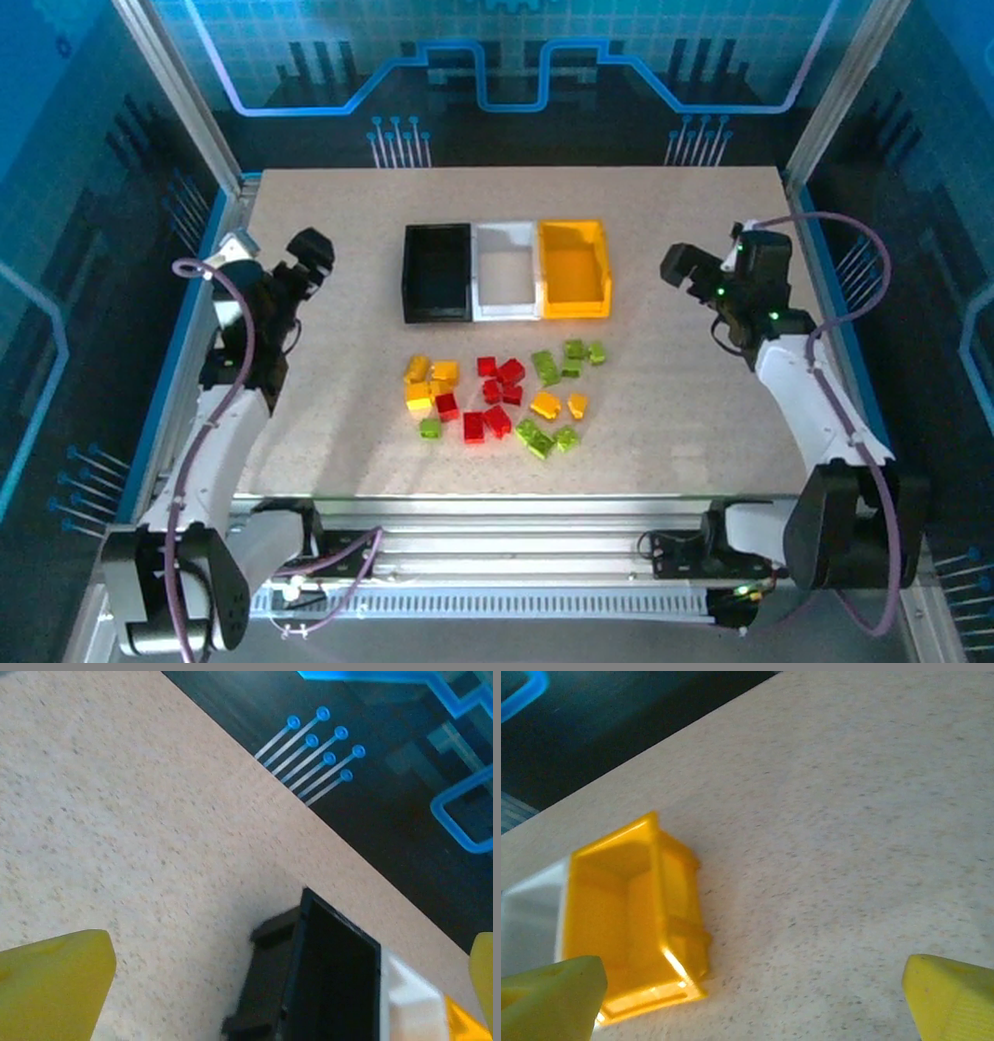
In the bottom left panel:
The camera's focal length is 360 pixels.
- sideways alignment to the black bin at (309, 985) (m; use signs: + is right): +0.02
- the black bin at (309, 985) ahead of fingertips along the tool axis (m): 0.21
